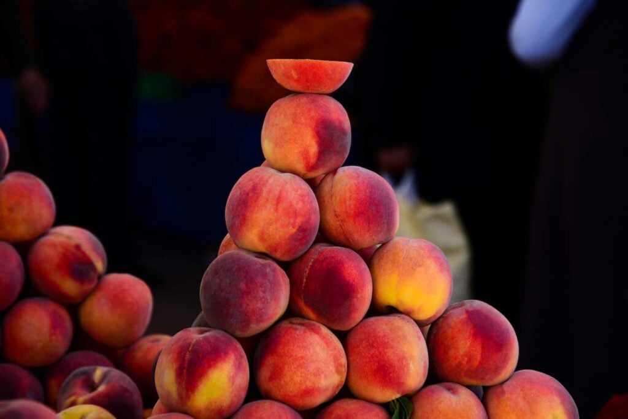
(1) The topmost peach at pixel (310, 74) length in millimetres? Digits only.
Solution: 64
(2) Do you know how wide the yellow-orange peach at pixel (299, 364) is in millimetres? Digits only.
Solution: 71
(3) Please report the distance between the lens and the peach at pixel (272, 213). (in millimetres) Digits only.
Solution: 816
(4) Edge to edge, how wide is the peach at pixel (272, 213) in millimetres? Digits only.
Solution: 75
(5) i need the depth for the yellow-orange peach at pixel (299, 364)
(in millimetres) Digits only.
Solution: 791
